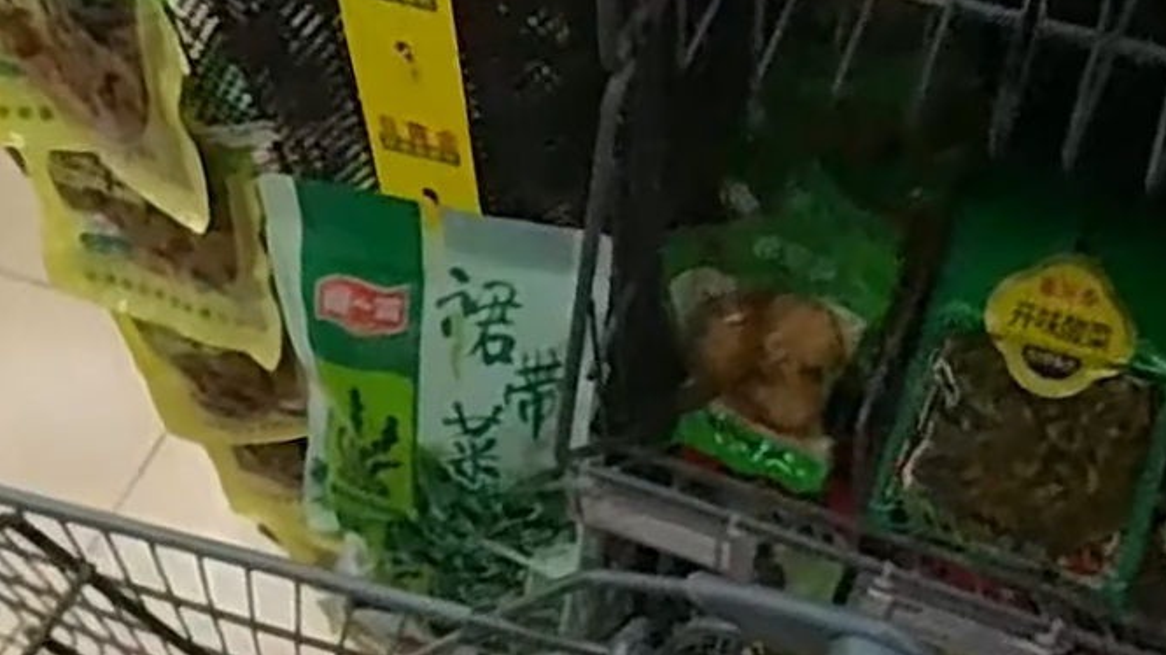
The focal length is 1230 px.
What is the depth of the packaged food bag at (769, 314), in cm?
71.5
